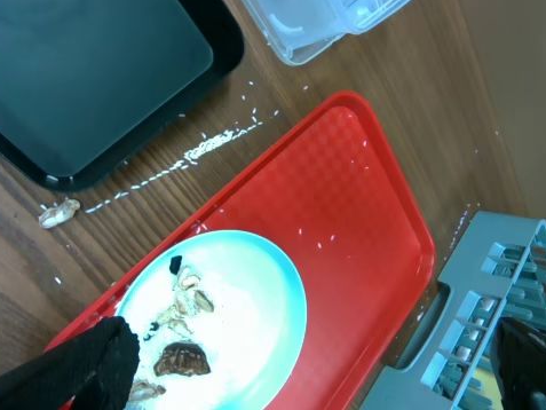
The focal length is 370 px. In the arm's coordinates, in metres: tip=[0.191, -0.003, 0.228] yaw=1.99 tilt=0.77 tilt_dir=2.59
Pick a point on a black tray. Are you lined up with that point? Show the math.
Black tray: at (211, 15)
Spot straight below the gripper: (115, 233)
Offset right in the image ≈ 0.067 m
Offset up in the image ≈ 0.176 m
Image right, in the arm's axes = (cos(yaw), sin(yaw)) = (cos(1.99), sin(1.99)) = (-0.407, 0.913)
Image up, in the arm's axes = (-sin(yaw), cos(yaw)) = (-0.913, -0.407)
Move = offset right × image right + offset up × image up = 0.067 × (-0.407, 0.913) + 0.176 × (-0.913, -0.407) = (-0.188, -0.010) m
New position = tip + move = (0.191, -0.003) + (-0.188, -0.010) = (0.003, -0.013) m
Distance to move = √((-0.188)² + (-0.010)²) = 0.188 m
Lined up (within 0.02 m)? 0.188 ≥ 0.02, so no
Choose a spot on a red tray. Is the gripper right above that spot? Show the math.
Red tray: at (319, 196)
Spot straight below the gripper: (115, 233)
Offset right in the image ≈ 0.202 m
Offset up in the image ≈ 0.027 m
Image right, in the arm's axes = (cos(yaw), sin(yaw)) = (cos(1.99), sin(1.99)) = (-0.407, 0.913)
Image up, in the arm's axes = (-sin(yaw), cos(yaw)) = (-0.913, -0.407)
Move = offset right × image right + offset up × image up = 0.202 × (-0.407, 0.913) + 0.027 × (-0.913, -0.407) = (-0.107, 0.173) m
New position = tip + move = (0.191, -0.003) + (-0.107, 0.173) = (0.084, 0.170) m
Distance to move = √((-0.107)² + 0.173²) = 0.203 m
Lined up (within 0.02 m)? 0.203 ≥ 0.02, so no
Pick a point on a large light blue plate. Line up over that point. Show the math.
Large light blue plate: at (236, 255)
Spot straight below the gripper: (115, 233)
Offset right in the image ≈ 0.098 m
Offset up in the image ≈ -0.026 m
Image right, in the arm's axes = (cos(yaw), sin(yaw)) = (cos(1.99), sin(1.99)) = (-0.407, 0.913)
Image up, in the arm's axes = (-sin(yaw), cos(yaw)) = (-0.913, -0.407)
Move = offset right × image right + offset up × image up = 0.098 × (-0.407, 0.913) + (-0.026) × (-0.913, -0.407) = (-0.016, 0.100) m
New position = tip + move = (0.191, -0.003) + (-0.016, 0.100) = (0.175, 0.097) m
Distance to move = √((-0.016)² + 0.100²) = 0.101 m
Lined up before the move (within 0.02 m)? 0.101 ≥ 0.02, so no
